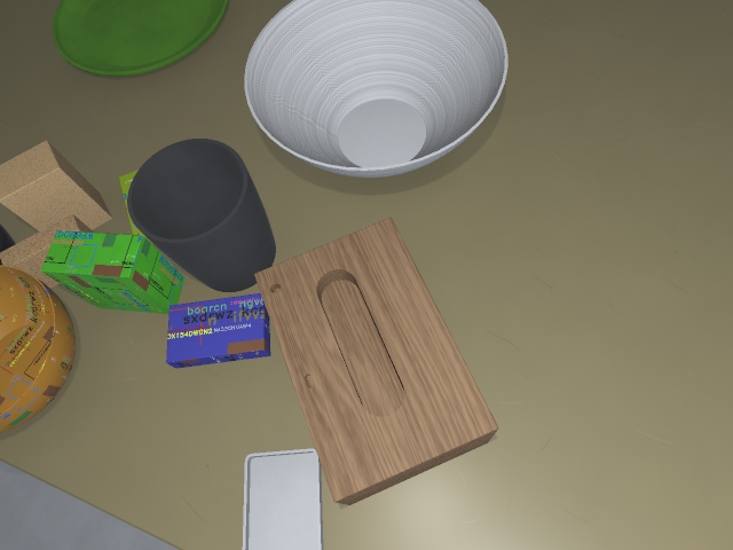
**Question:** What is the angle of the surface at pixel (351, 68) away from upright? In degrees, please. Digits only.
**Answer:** 39

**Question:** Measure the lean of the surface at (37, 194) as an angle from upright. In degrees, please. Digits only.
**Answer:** 0

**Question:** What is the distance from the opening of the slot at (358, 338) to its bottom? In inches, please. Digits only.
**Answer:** 0.8

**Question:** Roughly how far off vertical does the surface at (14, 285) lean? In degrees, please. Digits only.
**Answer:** 18

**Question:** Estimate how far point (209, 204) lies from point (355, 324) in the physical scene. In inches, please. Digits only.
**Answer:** 8.0

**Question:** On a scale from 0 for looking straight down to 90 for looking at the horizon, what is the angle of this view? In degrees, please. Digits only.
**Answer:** 25

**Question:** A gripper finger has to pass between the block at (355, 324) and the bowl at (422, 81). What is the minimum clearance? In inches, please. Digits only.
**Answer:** 1.4

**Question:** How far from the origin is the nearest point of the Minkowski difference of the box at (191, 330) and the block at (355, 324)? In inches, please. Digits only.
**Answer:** 0.3

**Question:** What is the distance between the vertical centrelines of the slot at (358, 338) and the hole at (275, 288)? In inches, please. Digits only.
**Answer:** 3.1

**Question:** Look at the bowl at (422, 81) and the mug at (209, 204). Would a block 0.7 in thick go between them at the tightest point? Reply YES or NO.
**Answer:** YES

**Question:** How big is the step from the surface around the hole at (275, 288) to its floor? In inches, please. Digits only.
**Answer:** 0.4

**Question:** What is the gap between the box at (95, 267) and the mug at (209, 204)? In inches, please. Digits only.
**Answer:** 0.2

